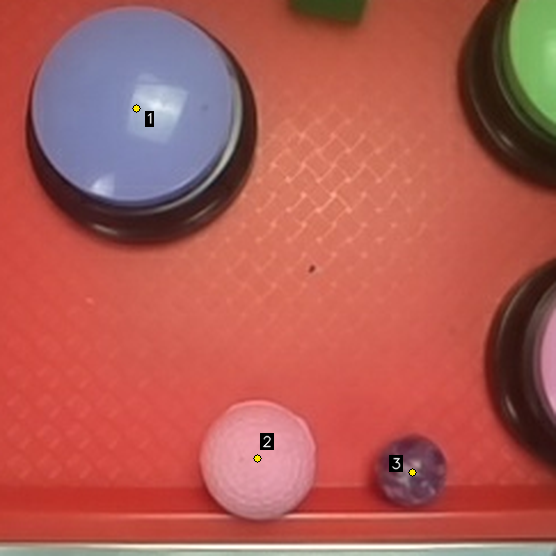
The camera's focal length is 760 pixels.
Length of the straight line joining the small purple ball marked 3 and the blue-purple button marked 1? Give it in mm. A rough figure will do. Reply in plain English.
I get 160 mm.

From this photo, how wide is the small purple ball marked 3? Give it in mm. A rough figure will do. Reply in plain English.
I'd say 26 mm.

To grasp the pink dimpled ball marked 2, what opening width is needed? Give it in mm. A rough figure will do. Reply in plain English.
Something like 41 mm.

